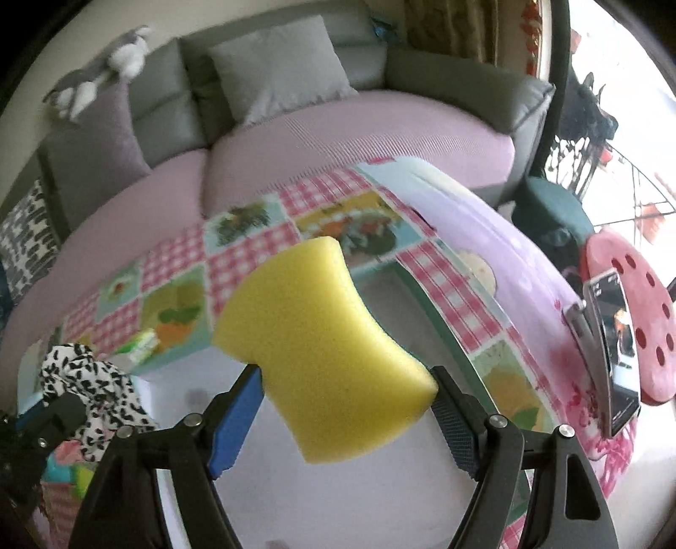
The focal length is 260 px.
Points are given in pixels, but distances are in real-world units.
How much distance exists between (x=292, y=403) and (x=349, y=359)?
1.38 inches

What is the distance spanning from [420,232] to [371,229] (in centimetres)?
5.6

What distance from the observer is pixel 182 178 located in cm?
53.1

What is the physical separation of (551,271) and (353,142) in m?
0.417

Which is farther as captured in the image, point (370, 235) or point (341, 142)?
point (341, 142)

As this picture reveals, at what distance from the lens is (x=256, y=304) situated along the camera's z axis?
4.20 inches

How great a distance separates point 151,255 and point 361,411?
1.355ft

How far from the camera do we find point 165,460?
55 mm

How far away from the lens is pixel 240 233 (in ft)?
1.063

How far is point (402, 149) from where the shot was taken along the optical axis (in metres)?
0.448

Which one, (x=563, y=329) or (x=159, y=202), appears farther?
(x=159, y=202)

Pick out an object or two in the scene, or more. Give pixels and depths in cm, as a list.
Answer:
- yellow sponge (321, 346): 10.0 cm
- wide white tray (350, 498): 14.7 cm

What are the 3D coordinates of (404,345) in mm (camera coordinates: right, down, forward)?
(50, 39, 205)

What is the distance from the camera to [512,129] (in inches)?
18.96

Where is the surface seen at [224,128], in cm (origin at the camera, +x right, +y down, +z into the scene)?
(-40.5, -58.4, 68.4)

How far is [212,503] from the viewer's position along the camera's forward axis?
0.042 metres

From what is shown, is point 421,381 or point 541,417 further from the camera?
point 541,417

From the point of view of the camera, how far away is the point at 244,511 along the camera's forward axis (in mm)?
145
